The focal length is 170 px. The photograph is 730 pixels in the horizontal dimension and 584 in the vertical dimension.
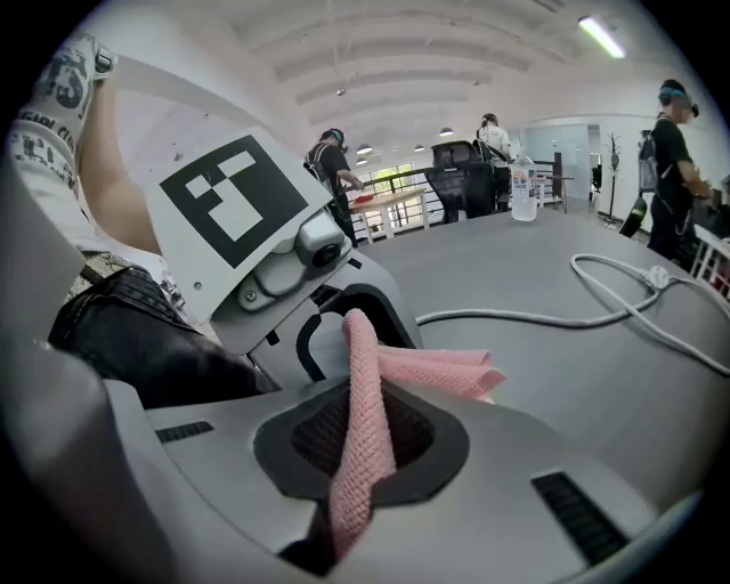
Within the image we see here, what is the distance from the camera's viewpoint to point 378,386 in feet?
0.288

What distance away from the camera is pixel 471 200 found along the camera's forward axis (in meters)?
1.097

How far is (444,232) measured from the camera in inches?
17.10

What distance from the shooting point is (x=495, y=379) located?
10.5cm

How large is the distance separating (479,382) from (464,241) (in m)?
0.338

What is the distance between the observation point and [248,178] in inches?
2.75

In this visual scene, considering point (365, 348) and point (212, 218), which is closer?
point (212, 218)

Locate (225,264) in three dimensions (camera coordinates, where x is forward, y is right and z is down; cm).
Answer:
(6.2, -6.2, -1.1)

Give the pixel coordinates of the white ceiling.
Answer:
(399, 58)

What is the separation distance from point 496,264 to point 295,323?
0.309 metres

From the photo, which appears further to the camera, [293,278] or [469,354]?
[469,354]

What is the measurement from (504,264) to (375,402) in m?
0.298

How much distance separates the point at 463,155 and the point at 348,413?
1.418 m

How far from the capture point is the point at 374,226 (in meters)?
3.313

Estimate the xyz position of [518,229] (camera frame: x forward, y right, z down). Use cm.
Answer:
(33.4, 38.0, -14.9)

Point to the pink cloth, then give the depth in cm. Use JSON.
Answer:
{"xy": [363, 412], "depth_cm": 7.3}

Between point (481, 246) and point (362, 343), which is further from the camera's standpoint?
point (481, 246)

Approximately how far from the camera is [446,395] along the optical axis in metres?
0.073

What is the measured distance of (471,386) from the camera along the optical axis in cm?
10.2
